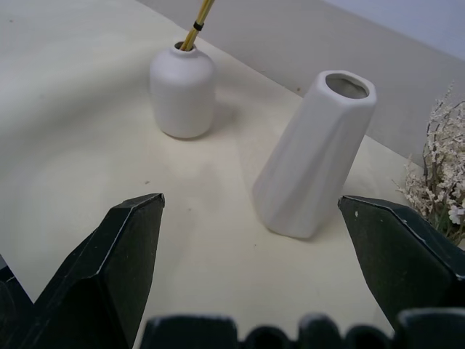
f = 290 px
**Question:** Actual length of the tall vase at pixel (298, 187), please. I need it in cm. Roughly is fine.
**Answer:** About 15 cm.

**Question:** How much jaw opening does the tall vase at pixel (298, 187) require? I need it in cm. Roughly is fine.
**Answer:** About 6 cm.

